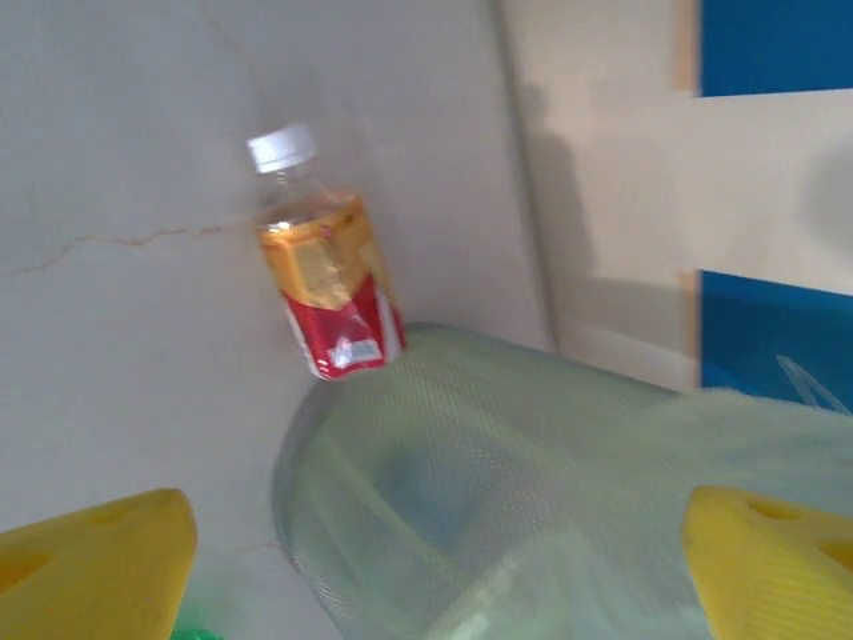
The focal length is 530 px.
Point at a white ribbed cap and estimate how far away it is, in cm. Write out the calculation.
Position in the image: (285, 147)
Opposite edges: (254, 159), (313, 138)
Span in pixels = √((313 - 254)² + (159 - 138)²) = 63 px
True span ≈ 3.0 cm
Distance = focal length × true span / span in pixels = 530 × 3.0 / 63 = 25.2 cm
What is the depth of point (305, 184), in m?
0.30
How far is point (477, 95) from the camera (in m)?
0.37
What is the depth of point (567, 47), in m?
0.36
